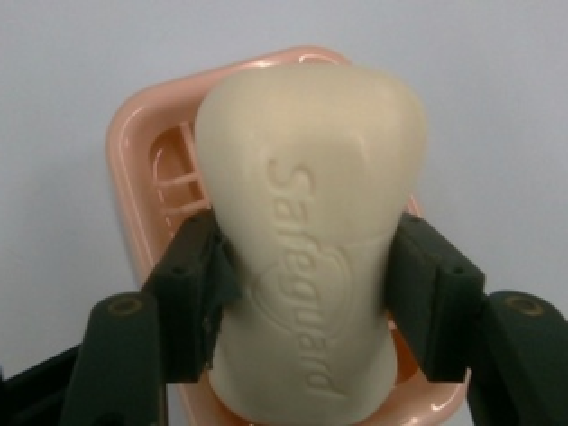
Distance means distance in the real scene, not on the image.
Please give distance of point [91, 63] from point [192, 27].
0.04 meters.
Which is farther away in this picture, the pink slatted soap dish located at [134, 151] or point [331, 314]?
The pink slatted soap dish located at [134, 151].
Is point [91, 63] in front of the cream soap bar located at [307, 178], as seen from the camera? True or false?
False.
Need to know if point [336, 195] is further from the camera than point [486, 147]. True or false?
False.
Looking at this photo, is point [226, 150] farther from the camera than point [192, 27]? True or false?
False.
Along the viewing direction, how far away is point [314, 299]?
0.08 meters.
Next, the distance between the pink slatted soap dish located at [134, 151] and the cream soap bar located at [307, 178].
0.06 meters.
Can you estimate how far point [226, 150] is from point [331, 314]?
0.04 meters.
